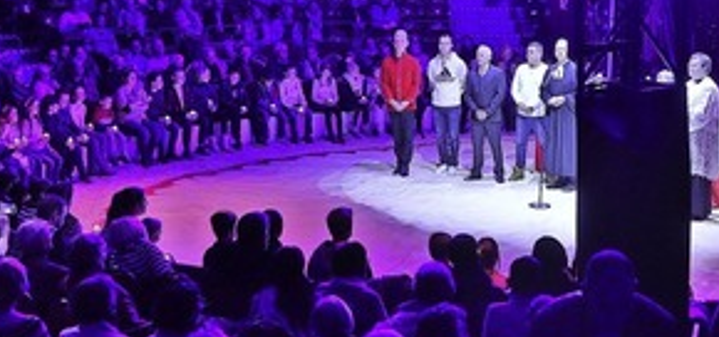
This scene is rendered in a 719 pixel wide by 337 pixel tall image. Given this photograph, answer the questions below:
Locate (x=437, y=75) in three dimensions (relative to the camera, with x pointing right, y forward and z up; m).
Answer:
(0.79, 17.83, 0.94)

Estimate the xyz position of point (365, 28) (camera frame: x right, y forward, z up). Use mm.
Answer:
(93, 25264, 2006)

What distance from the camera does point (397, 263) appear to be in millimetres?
13229

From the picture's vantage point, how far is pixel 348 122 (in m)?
22.7

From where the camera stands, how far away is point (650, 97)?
301 inches

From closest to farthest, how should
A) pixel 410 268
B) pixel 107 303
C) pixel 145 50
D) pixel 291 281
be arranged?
1. pixel 107 303
2. pixel 291 281
3. pixel 410 268
4. pixel 145 50

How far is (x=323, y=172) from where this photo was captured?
18.7 meters

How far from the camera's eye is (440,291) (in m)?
7.03

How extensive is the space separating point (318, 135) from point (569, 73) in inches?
253

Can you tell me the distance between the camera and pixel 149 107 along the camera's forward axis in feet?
64.9

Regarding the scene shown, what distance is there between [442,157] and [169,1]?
7.55 meters

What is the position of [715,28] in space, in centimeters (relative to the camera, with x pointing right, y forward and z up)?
(566, 2771, 224)

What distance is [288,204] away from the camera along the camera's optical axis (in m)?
16.3

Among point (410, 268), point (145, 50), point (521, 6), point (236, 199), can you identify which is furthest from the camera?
point (521, 6)

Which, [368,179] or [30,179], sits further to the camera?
[368,179]

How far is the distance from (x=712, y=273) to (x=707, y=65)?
96.1 inches

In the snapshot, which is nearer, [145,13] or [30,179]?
[30,179]

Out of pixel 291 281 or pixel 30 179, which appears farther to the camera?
pixel 30 179

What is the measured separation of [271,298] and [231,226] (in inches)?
58.6

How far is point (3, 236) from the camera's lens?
11.6 metres

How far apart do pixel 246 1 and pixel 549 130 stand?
955cm

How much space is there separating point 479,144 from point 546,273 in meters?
9.23

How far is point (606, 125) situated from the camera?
7.70 metres
